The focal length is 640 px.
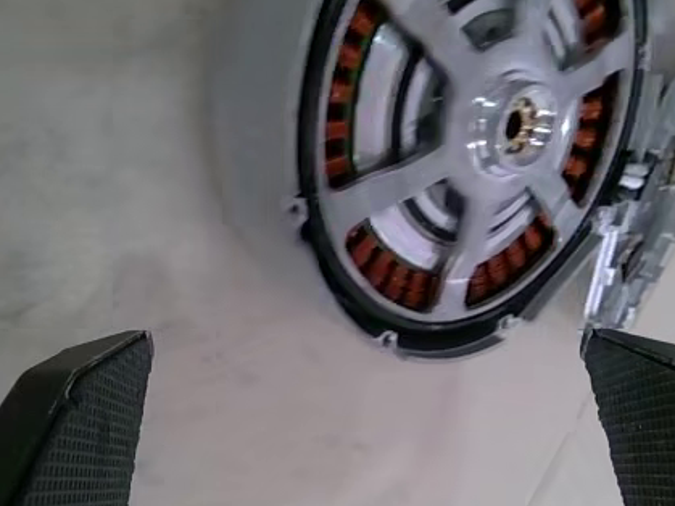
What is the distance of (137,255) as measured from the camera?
12.3 cm

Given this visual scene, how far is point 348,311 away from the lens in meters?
0.131

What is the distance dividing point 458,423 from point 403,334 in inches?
3.09

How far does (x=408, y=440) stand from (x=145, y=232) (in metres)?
0.112

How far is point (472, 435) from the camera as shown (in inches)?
8.44

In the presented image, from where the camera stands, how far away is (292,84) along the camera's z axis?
0.111 metres

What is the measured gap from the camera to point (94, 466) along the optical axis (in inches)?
2.91

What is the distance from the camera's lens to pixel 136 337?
3.65 inches

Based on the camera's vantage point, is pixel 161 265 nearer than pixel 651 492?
No

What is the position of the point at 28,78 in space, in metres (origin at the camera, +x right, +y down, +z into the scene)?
(-0.051, -0.029, 0.104)

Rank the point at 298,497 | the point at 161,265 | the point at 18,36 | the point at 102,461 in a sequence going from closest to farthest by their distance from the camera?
the point at 102,461 → the point at 18,36 → the point at 161,265 → the point at 298,497

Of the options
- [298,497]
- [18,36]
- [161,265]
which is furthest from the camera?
[298,497]

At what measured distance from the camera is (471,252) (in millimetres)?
147

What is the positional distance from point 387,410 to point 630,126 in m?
0.102

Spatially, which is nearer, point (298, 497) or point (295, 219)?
point (295, 219)

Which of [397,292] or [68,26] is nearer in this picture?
[68,26]

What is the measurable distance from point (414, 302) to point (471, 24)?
59mm

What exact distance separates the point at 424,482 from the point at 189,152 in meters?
0.139

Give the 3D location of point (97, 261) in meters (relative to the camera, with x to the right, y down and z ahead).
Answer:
(-0.045, 0.002, 0.119)

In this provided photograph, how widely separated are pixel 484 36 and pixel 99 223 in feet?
0.282

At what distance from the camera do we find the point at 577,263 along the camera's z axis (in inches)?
7.08

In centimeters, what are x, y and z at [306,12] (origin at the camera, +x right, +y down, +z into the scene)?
(-0.5, -4.0, 10.8)

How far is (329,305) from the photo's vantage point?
5.09 inches
